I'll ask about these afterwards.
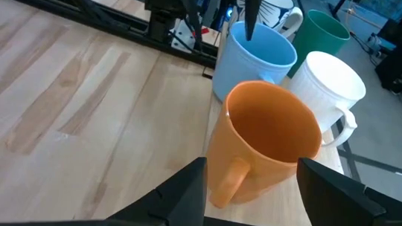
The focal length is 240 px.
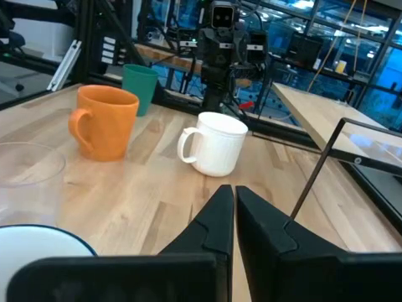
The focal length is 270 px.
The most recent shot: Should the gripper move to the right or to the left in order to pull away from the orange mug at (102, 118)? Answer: right
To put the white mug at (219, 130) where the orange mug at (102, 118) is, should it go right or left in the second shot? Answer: left
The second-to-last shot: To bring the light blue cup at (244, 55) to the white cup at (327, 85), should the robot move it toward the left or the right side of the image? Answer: right
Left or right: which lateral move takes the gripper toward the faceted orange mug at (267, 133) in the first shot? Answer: right
